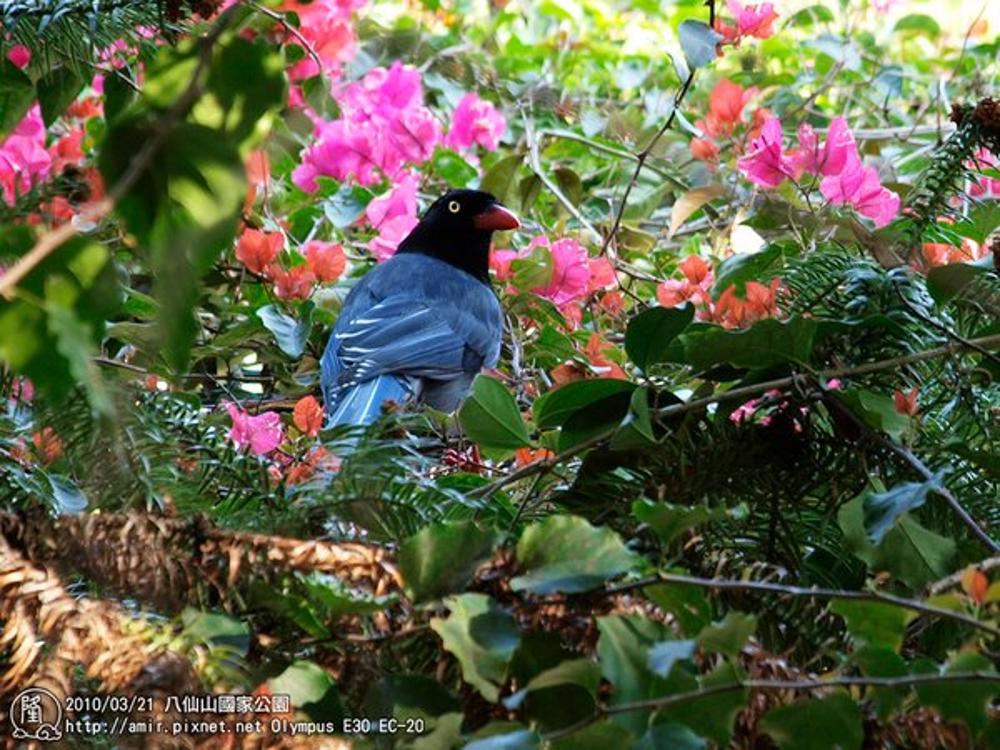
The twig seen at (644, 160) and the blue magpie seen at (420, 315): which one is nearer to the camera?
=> The twig.
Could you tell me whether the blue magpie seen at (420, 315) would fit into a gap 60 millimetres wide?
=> Nope.
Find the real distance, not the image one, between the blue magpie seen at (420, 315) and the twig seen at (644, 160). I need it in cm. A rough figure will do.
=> ~37 centimetres.
